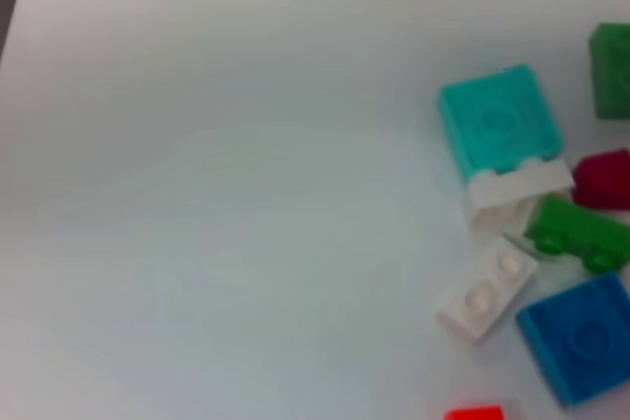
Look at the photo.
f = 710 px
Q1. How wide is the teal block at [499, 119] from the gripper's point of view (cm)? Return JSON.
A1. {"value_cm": 3.3}

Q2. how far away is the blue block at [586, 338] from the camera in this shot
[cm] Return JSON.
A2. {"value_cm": 21.8}

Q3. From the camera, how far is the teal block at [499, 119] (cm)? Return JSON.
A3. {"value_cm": 23.9}

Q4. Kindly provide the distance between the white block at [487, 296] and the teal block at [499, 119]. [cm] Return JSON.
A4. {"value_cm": 6.2}

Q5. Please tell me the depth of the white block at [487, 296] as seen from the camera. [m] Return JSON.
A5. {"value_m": 0.222}

